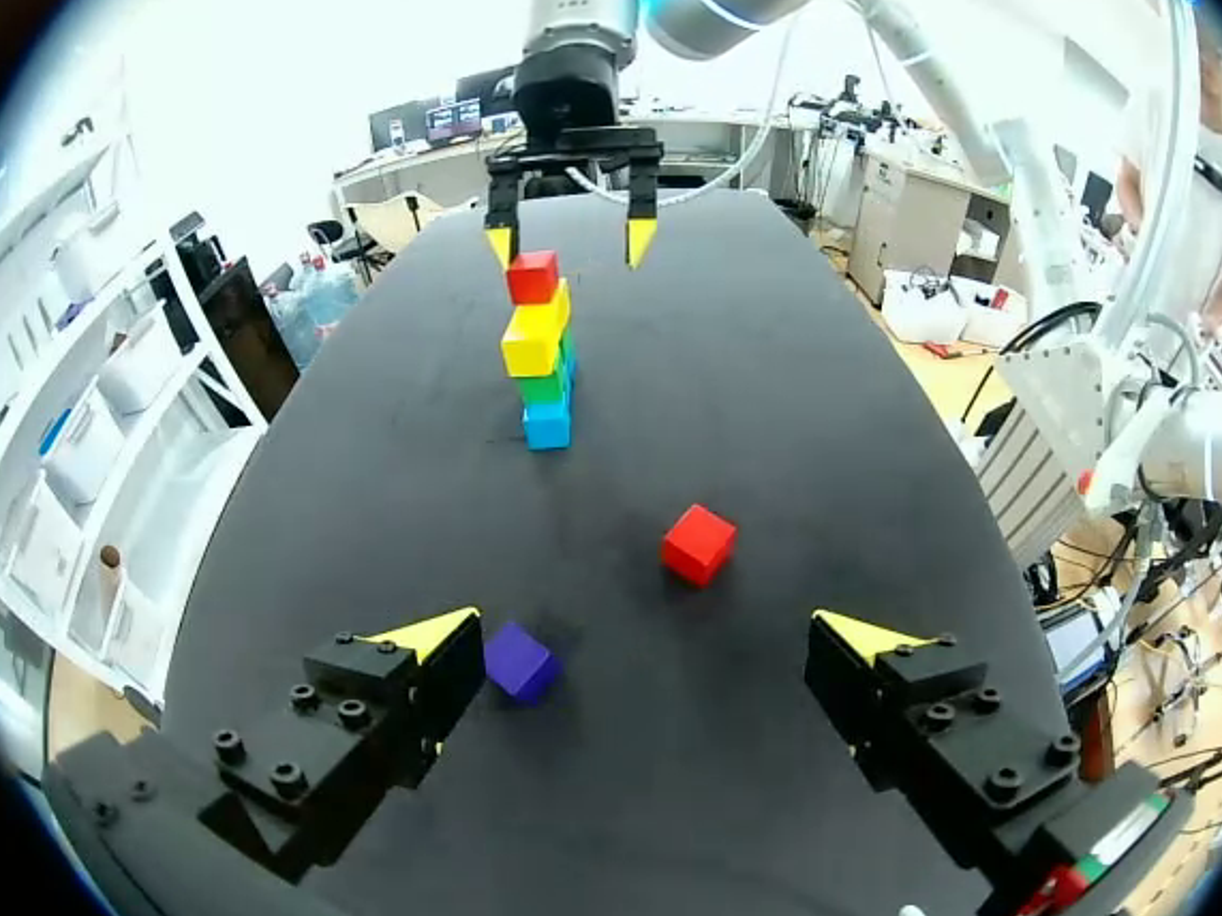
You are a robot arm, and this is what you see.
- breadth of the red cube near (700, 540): 3 centimeters.
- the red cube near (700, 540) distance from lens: 25 centimeters.
